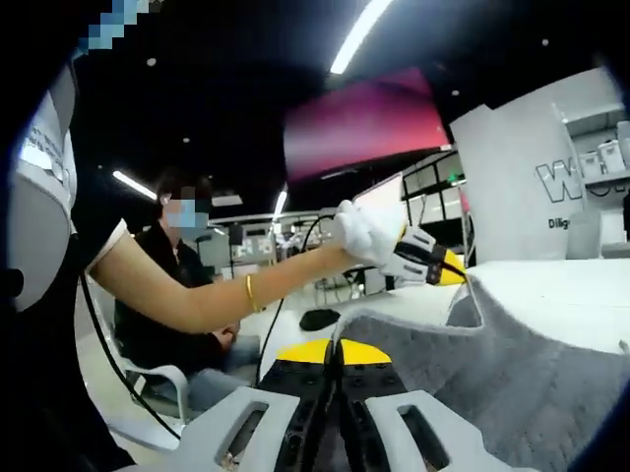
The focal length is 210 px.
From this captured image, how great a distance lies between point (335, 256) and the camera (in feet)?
0.89

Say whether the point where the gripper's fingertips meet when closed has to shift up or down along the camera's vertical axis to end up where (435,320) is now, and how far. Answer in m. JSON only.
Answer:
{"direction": "down", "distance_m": 0.105}

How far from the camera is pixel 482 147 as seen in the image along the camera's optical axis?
191.9 centimetres

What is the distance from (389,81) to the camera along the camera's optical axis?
0.56m

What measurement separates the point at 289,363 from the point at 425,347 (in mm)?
111

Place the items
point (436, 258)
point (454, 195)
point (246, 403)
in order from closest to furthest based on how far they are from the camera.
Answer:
point (246, 403)
point (436, 258)
point (454, 195)

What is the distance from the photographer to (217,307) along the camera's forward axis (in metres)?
0.28

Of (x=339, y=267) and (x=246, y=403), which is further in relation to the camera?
(x=339, y=267)

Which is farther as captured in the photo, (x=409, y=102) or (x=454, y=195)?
(x=454, y=195)

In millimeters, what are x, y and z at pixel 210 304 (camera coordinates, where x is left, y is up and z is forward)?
(183, -93, 283)

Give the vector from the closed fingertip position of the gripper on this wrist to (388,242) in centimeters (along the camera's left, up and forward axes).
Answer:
(-5.4, 5.8, 8.3)

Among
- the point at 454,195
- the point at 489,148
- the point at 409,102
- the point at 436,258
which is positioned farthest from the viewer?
the point at 454,195

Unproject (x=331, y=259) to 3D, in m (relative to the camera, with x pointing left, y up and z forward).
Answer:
(-0.007, -0.018, 0.274)

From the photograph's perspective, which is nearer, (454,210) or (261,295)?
(261,295)

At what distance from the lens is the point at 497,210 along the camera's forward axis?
189.9 cm

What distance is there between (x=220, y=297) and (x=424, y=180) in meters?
4.17

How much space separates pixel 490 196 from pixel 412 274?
105.64 inches

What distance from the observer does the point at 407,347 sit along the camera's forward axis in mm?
136

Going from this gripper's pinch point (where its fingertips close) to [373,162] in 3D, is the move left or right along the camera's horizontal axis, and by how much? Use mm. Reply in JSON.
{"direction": "right", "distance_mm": 143}

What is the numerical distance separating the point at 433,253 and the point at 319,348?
0.733 ft

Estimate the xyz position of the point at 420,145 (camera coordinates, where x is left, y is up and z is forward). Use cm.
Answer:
(-28.9, 30.6, 53.6)

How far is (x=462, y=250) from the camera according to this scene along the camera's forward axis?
231.7 cm

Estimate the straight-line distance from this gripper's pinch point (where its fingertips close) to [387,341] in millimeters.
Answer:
38

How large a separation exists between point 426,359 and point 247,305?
0.26 meters

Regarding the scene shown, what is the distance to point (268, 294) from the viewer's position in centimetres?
29.3

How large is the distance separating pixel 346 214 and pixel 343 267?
90 millimetres

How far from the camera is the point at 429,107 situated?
1.652 ft
